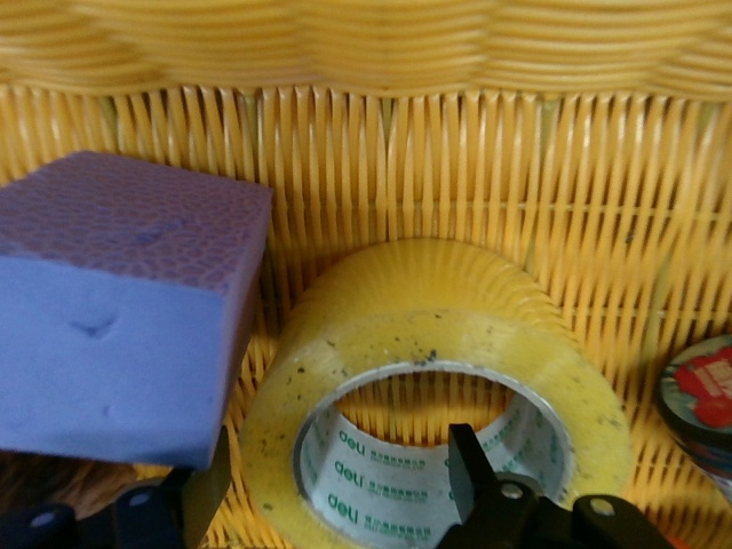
**Question:** Quick one: lateral offset from the jaws to the tape @ (x=436, y=333)? Roughly is fine.
**Answer:** right: 27 millimetres

**Question:** Distance and direction, both horizontal and vertical, from the gripper's aim to the small dark can @ (x=702, y=399)? Roughly is fine.
**Answer:** right: 117 millimetres and up: 23 millimetres

**Question:** Vertically, in the tool's frame, how far is it from the tool tip's line to the tape @ (x=436, y=333)? Roughly is fine.
**Answer:** up: 52 millimetres

